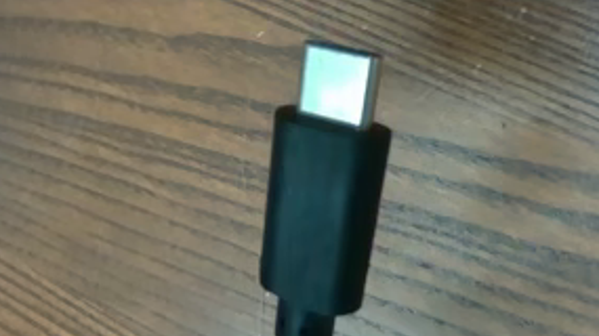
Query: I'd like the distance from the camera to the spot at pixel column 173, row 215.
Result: About 240mm.
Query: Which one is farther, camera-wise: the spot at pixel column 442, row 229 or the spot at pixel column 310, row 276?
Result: The spot at pixel column 442, row 229.
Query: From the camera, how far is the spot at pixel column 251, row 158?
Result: About 228mm.
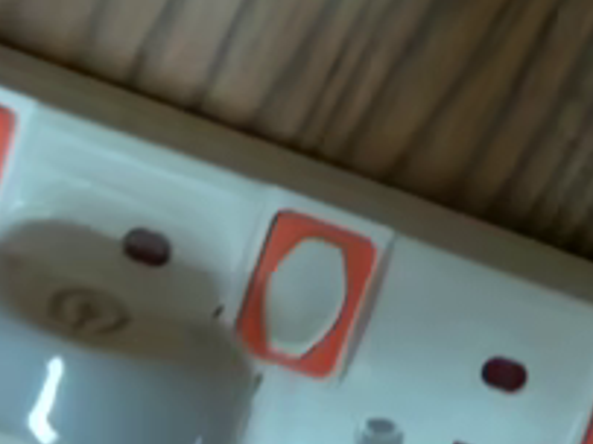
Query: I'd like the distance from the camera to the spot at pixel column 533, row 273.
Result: About 139mm.
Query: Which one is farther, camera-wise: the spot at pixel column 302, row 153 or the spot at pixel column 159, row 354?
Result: The spot at pixel column 302, row 153.
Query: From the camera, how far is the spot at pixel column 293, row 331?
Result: About 138mm.
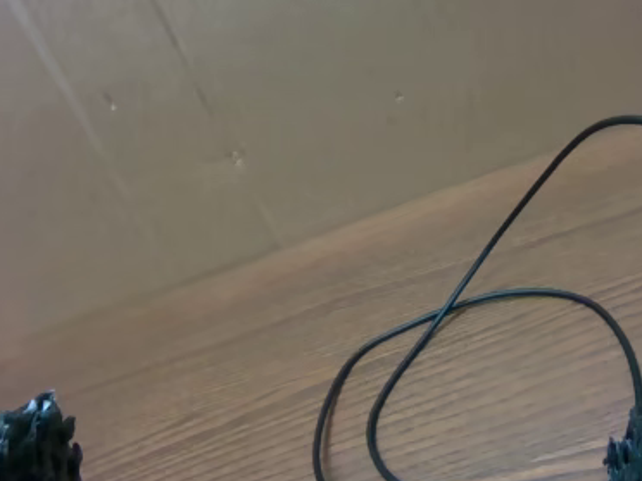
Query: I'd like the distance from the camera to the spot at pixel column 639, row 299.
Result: About 353mm.
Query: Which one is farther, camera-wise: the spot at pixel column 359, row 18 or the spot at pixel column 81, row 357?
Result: The spot at pixel column 81, row 357.
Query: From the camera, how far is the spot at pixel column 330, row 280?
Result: About 553mm.
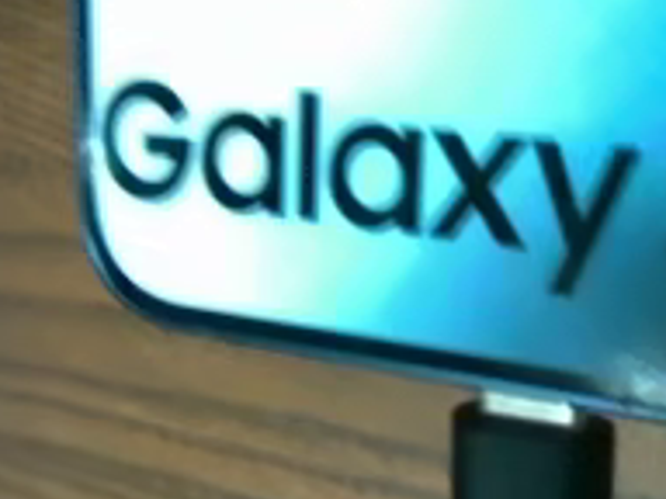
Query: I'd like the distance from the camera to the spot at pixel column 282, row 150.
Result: About 71mm.
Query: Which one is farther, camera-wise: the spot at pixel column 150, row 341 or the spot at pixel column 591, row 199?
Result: The spot at pixel column 150, row 341.
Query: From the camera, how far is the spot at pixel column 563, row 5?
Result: About 62mm.
